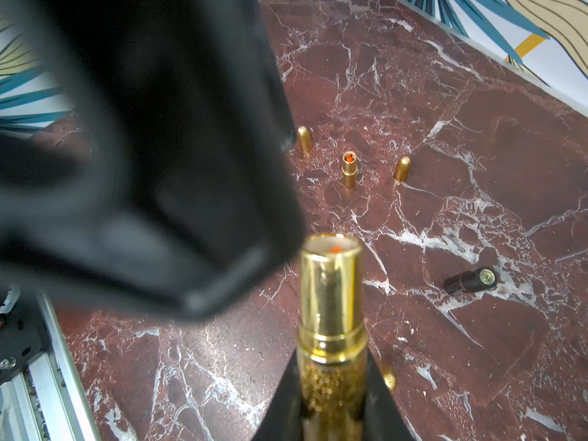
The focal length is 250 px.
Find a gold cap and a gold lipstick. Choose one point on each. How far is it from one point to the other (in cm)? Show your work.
Gold cap: at (402, 167), depth ≈ 31.8 cm
Gold lipstick: at (332, 339), depth ≈ 6.1 cm
Offset across the image ≈ 12.8 cm
Depth offset = 31.8 − 6.1 = 25.7 cm
Total distance = √(offset across the image² + depth offset²) = √(12.8² + 25.7²) = 28.7 cm
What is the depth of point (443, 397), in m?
0.257
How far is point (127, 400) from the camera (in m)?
0.279
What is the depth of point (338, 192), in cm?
34.5
